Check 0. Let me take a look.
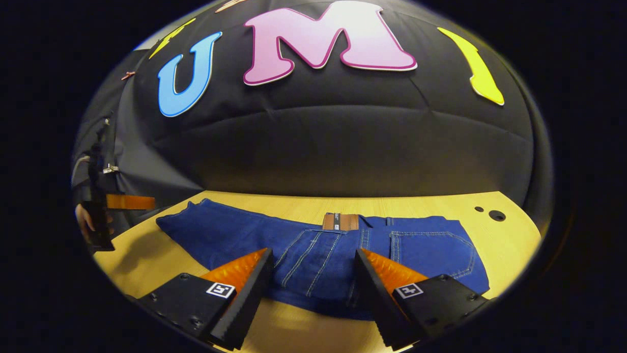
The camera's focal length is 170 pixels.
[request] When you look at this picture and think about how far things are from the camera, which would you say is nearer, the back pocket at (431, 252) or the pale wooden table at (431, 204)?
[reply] The nearer one is the back pocket.
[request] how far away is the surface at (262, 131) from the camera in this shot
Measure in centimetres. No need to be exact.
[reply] Estimated at 34 cm.
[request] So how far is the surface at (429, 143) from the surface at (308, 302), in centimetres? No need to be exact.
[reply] Estimated: 37 cm.
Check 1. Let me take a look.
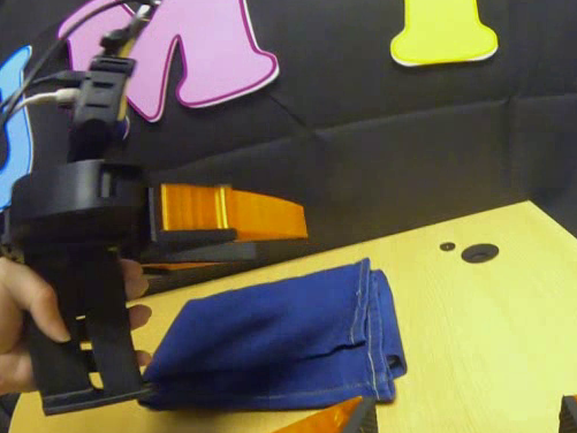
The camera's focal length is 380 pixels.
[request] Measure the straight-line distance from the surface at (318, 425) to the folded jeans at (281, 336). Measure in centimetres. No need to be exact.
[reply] Approximately 32 cm.
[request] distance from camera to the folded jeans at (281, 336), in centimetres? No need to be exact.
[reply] Approximately 42 cm.
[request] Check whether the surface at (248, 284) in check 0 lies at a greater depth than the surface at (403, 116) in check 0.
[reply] no
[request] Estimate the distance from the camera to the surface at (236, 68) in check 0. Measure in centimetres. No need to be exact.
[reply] It's roughly 26 cm from the lens.
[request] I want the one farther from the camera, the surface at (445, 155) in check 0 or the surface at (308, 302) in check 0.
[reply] My answer is the surface at (445, 155) in check 0.
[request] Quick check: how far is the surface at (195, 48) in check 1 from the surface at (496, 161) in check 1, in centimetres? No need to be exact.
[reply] It comes to 52 cm.
